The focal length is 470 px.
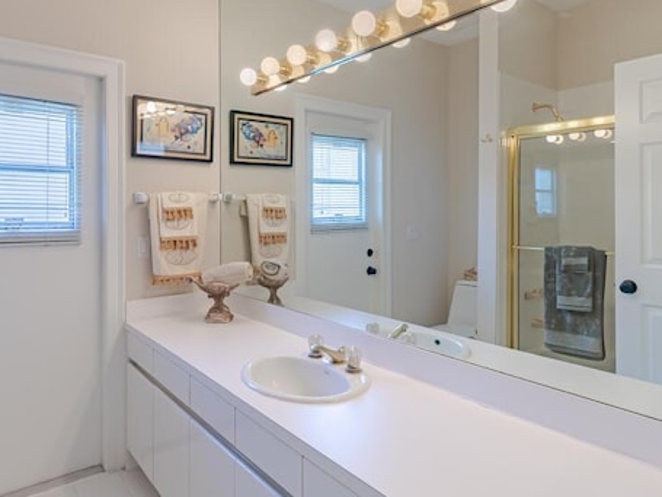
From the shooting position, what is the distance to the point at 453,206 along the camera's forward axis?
5.40 ft

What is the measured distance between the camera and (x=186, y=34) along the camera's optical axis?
8.33 ft

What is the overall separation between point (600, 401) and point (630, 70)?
799 millimetres

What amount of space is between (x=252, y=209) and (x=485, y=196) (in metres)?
1.36

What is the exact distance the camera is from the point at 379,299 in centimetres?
189

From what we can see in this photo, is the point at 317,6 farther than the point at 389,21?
Yes

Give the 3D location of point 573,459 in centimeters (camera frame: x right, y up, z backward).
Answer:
(53, -46, -104)

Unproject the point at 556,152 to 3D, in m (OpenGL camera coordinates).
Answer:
(0.64, 0.27, -1.37)

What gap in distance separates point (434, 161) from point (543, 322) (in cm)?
67

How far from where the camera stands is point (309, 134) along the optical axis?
7.50 feet

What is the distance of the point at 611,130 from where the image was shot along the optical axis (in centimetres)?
124

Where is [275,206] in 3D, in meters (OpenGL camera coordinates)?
(-0.29, 0.22, -2.47)

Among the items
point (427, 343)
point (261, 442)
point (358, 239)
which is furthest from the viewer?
point (358, 239)

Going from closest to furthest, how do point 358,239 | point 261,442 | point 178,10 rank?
point 261,442 < point 358,239 < point 178,10

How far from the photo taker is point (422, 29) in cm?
170

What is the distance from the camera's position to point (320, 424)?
3.87 feet

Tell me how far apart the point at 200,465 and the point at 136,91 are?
1.82m

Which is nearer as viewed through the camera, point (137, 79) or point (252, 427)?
point (252, 427)

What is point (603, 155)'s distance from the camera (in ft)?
4.13

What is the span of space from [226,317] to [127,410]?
0.71 metres

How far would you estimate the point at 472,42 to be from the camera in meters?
1.58

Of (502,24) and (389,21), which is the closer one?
(502,24)

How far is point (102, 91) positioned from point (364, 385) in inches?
76.1
